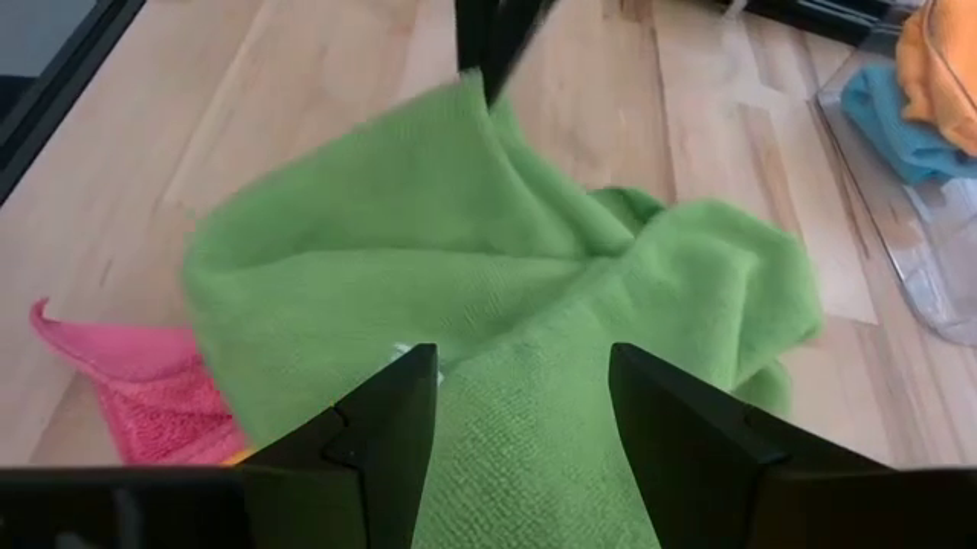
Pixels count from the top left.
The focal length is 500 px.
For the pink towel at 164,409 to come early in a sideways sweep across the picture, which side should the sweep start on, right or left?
Left.

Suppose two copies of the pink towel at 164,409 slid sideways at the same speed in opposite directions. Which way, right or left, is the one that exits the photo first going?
Left.

